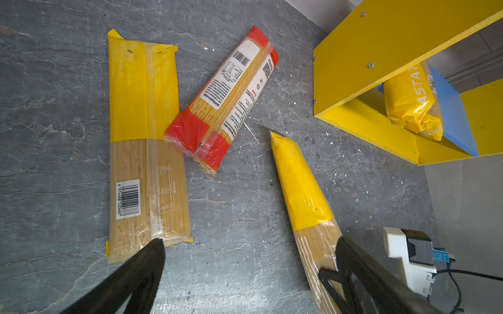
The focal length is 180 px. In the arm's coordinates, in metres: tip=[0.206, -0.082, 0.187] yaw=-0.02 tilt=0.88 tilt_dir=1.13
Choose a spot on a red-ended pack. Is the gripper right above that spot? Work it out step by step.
Red-ended pack: at (203, 130)
Going straight down, the gripper lands at: (191, 225)
Gap right in the image ~ -0.001 m
Gap up in the image ~ 0.126 m
Image right, in the arm's axes = (cos(yaw), sin(yaw)) = (cos(-0.02), sin(-0.02)) = (1.000, -0.020)
Image up, in the arm's axes = (-sin(yaw), cos(yaw)) = (0.020, 1.000)
Move = gap right * image right + gap up * image up = -0.001 * (1.000, -0.020) + 0.126 * (0.020, 1.000) = (0.002, 0.126) m
Target = tip + move = (0.206, -0.082) + (0.002, 0.126) = (0.208, 0.044) m
Length of the move = sqrt(0.002**2 + 0.126**2) = 0.126 m
Lined up (within 0.02 m)? 0.126 >= 0.02, so no
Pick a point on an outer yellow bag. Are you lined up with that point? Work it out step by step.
Outer yellow bag: at (317, 231)
Going straight down, the gripper lands at: (191, 225)
Gap right in the image ~ 0.180 m
Gap up in the image ~ -0.010 m
Image right, in the arm's axes = (cos(yaw), sin(yaw)) = (cos(-0.02), sin(-0.02)) = (1.000, -0.020)
Image up, in the arm's axes = (-sin(yaw), cos(yaw)) = (0.020, 1.000)
Move = gap right * image right + gap up * image up = 0.180 * (1.000, -0.020) + (-0.010) * (0.020, 1.000) = (0.180, -0.014) m
Target = tip + move = (0.206, -0.082) + (0.180, -0.014) = (0.386, -0.096) m
Length of the move = sqrt(0.180**2 + (-0.014)**2) = 0.181 m
Lined up (within 0.02 m)? 0.181 >= 0.02, so no
